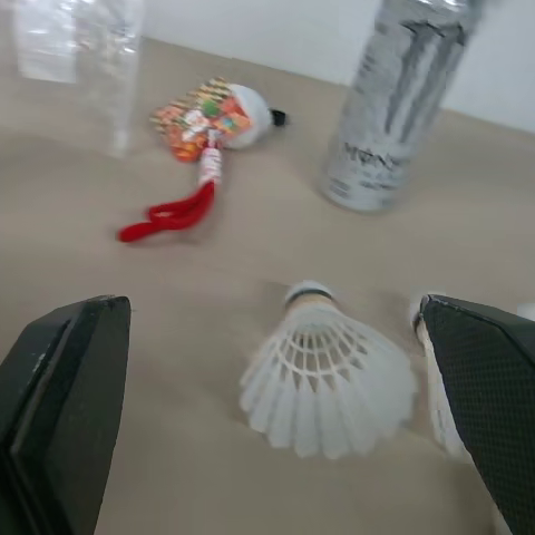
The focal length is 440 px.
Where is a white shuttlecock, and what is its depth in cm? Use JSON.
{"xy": [329, 387], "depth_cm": 19.8}
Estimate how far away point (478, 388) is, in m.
0.08
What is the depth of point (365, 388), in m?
0.20
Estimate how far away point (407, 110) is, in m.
0.26
